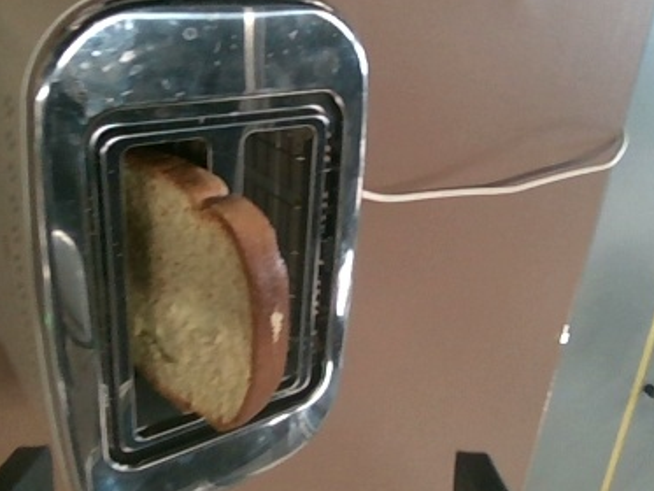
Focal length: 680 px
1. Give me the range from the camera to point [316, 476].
The estimated depth of point [316, 476] from the camera is 700 mm.
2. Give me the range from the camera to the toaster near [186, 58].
The estimated depth of the toaster near [186, 58] from the camera is 252 mm.
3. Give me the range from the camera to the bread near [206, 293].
The estimated depth of the bread near [206, 293] from the camera is 267 mm.
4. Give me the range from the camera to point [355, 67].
The estimated depth of point [355, 67] from the camera is 300 mm.
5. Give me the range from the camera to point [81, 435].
The estimated depth of point [81, 435] from the camera is 290 mm.
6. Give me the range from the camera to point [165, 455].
The estimated depth of point [165, 455] from the camera is 320 mm.
